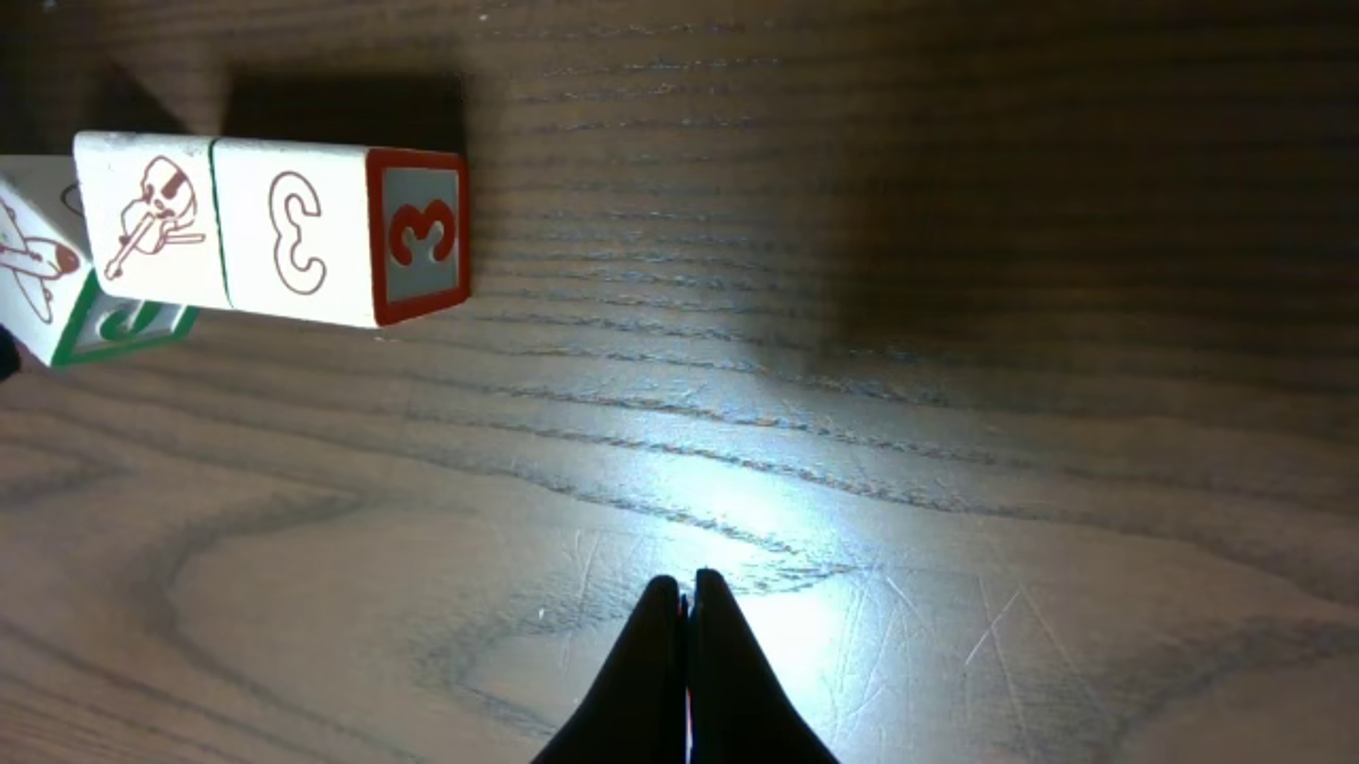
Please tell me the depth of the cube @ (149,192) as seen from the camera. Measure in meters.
roughly 0.117 meters
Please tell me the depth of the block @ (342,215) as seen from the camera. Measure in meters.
roughly 0.109 meters
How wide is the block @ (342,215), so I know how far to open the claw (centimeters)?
roughly 2.8 centimeters
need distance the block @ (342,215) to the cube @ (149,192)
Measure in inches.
roughly 1.5 inches
